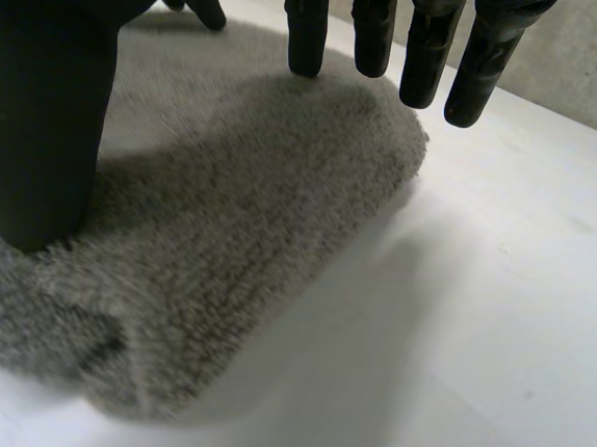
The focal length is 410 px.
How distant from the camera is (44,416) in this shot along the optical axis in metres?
0.113

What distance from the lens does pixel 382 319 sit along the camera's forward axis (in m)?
0.163

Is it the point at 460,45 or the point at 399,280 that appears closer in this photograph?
the point at 399,280

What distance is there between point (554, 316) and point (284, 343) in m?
0.129

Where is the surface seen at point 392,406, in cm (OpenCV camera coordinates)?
(3.1, 6.0, 13.5)

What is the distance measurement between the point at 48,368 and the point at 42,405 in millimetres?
12

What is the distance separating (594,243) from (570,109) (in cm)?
38.0

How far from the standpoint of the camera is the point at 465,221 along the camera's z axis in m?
0.237

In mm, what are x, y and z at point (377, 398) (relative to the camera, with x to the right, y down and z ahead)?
(26, 58, 136)

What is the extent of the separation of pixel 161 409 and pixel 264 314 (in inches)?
1.82

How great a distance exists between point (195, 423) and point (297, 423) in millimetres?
31

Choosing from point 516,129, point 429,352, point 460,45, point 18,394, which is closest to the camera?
point 18,394

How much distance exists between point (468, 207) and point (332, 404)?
16.7 centimetres

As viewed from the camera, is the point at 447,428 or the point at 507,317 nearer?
the point at 447,428

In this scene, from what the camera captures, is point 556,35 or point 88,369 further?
point 556,35

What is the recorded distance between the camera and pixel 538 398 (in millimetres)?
150

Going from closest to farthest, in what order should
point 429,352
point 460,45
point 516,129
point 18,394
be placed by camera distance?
1. point 18,394
2. point 429,352
3. point 516,129
4. point 460,45

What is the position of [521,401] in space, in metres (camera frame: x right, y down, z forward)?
(0.080, 0.064, 0.147)

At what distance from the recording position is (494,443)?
13.3cm

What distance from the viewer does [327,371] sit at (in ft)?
0.459

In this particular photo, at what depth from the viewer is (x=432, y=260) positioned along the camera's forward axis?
200mm

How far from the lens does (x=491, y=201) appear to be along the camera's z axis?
10.52 inches

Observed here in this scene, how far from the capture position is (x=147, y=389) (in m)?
0.120
